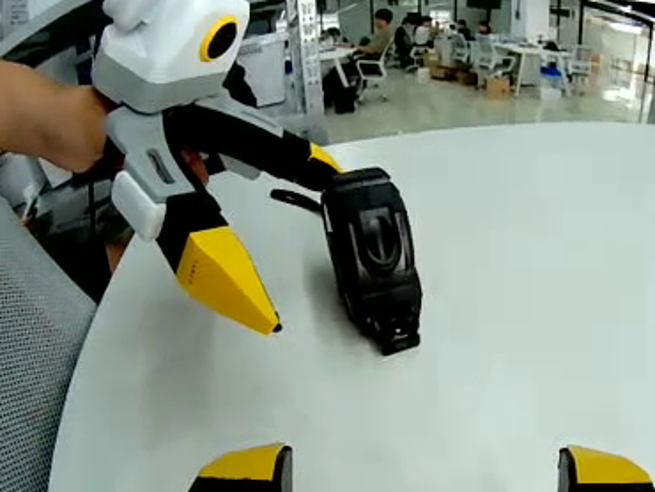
Check whether the distance from the camera to the spot at pixel <227, 209> is below 910 mm. yes
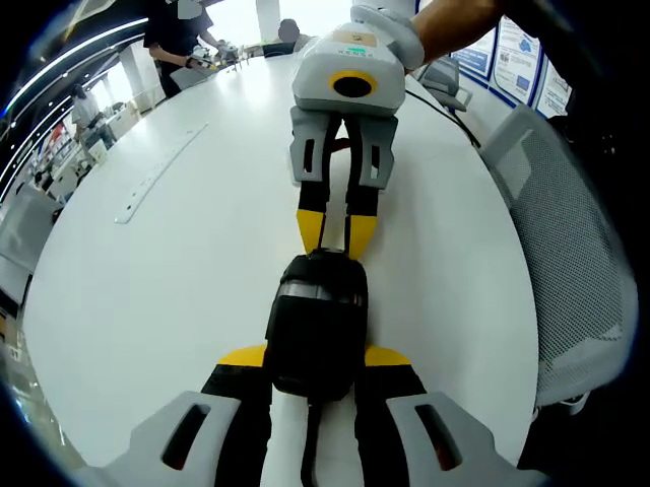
Check whether the distance from the camera to the spot at pixel <198, 371> is below 100 mm. no
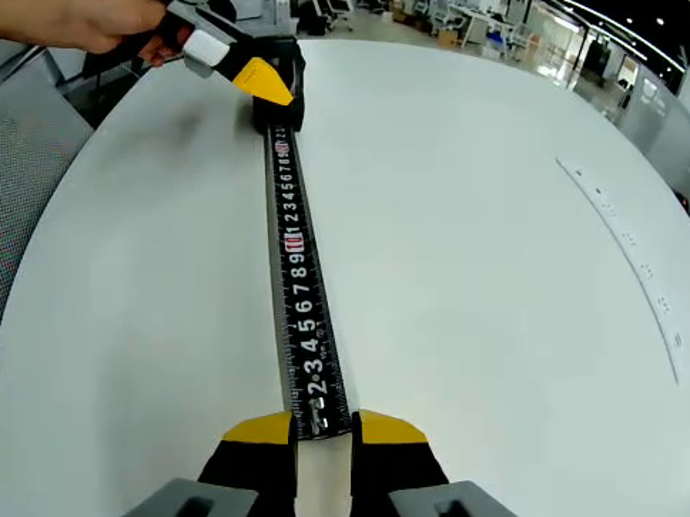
Check whether the distance from the camera to the spot at pixel <492, 198> is below 400 mm. yes
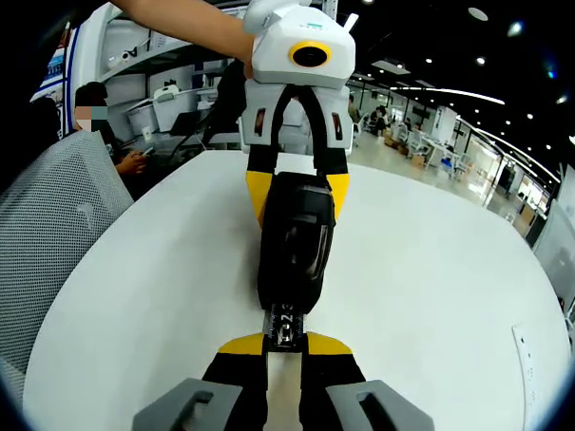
Check whether the distance from the camera to the spot at pixel <422, 119> is below 3100 mm. no
